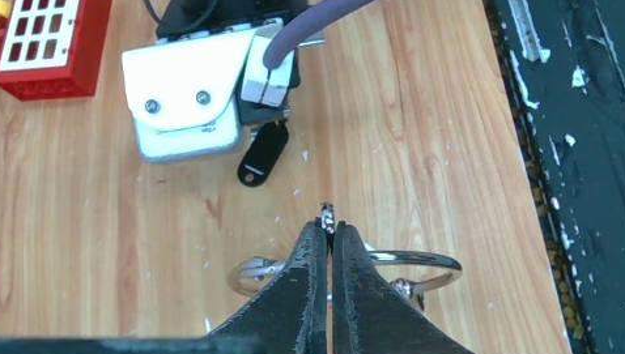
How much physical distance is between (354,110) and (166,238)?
0.502 ft

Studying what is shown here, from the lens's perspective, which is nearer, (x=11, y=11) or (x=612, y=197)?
(x=612, y=197)

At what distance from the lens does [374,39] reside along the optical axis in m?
0.397

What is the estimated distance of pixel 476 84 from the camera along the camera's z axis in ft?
1.218

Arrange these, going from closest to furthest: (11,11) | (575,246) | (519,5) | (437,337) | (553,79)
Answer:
1. (437,337)
2. (575,246)
3. (553,79)
4. (519,5)
5. (11,11)

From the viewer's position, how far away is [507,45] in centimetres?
37.7

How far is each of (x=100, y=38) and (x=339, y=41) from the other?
7.41 inches

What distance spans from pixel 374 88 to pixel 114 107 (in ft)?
0.636

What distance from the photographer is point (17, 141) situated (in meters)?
0.434

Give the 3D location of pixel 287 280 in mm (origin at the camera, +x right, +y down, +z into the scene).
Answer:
(-5, 19, 105)

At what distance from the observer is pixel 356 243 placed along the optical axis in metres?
0.129

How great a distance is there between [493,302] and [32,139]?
1.146 feet

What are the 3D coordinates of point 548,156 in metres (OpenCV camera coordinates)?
(0.147, -0.013, 0.345)

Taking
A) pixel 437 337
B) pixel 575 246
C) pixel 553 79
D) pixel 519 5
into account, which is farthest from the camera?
pixel 519 5

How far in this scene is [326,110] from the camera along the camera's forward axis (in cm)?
38.8

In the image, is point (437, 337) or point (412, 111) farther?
point (412, 111)

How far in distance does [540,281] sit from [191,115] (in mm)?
226

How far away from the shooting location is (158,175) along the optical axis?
0.400 meters

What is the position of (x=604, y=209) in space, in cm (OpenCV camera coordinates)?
(17.4, 1.9, 32.9)

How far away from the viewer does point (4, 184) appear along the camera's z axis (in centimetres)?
42.4

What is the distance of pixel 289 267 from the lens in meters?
0.114

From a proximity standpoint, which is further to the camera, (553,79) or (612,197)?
(553,79)

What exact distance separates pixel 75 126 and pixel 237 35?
25.9 centimetres
